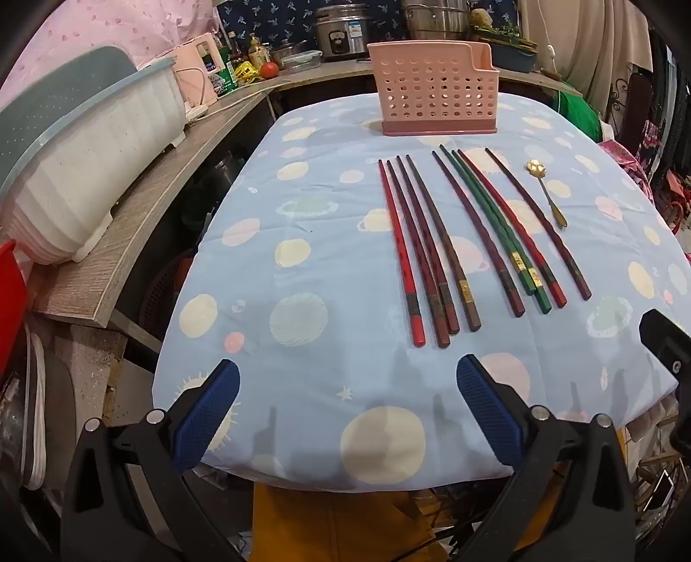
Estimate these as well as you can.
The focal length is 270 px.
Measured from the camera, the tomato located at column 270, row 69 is 76 cm away.
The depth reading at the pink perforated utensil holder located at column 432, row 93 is 29 cm.
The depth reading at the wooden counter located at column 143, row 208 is 25 cm.
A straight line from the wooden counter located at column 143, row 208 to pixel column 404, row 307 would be 32 cm long.
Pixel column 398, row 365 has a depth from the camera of 17 cm.
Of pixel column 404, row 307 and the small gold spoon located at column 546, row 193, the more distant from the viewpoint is the small gold spoon located at column 546, row 193.
